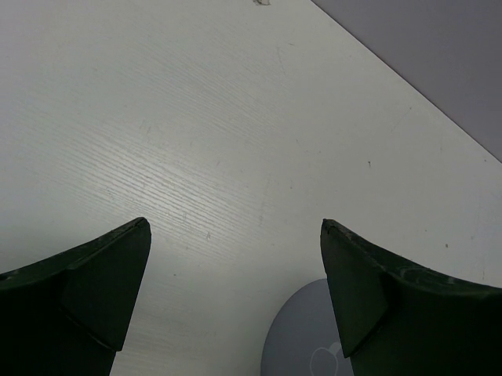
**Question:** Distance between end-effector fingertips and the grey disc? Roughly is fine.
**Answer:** It's 195 mm.

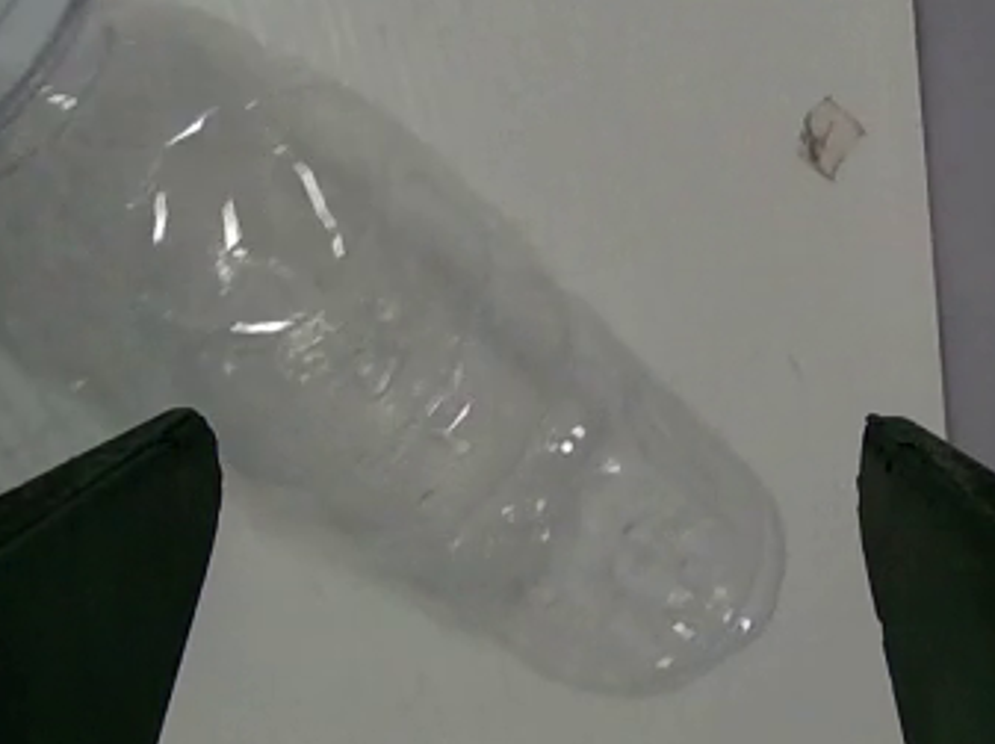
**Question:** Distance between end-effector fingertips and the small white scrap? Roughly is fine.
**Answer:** It's 213 mm.

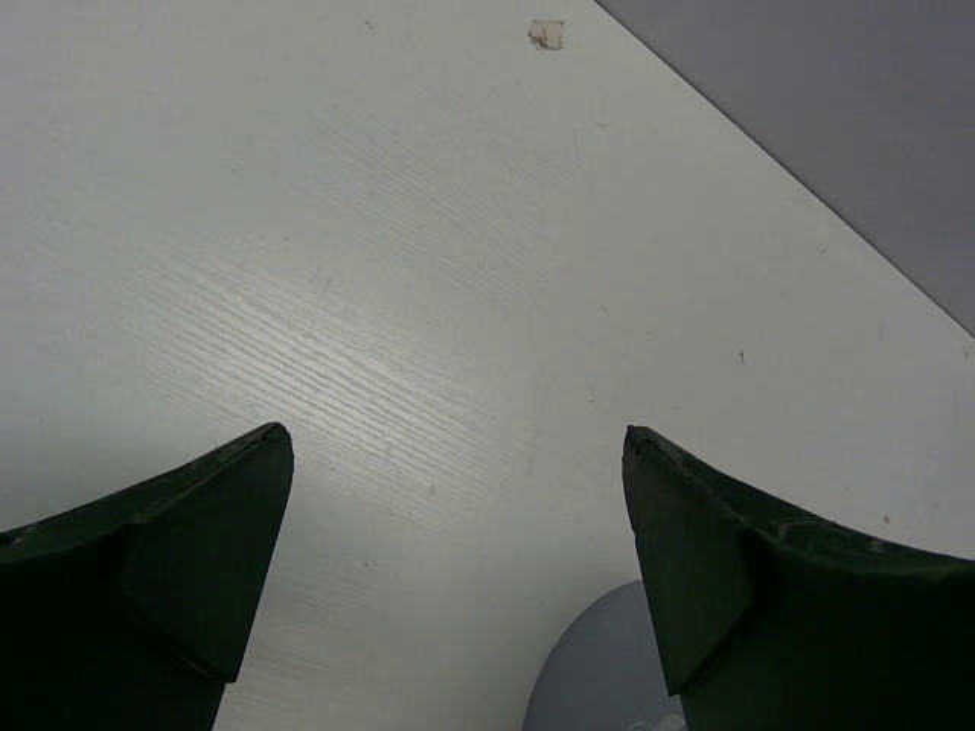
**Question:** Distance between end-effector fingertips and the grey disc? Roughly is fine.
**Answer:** It's 222 mm.

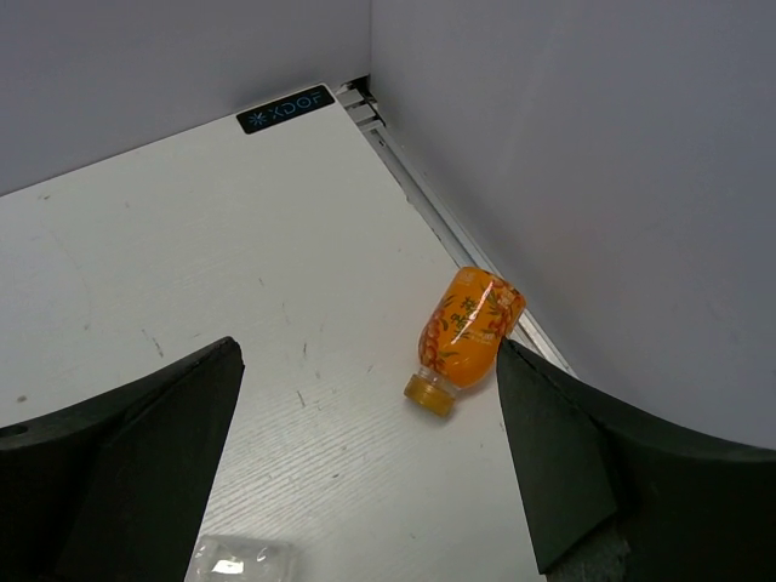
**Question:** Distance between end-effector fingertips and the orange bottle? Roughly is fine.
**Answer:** It's 231 mm.

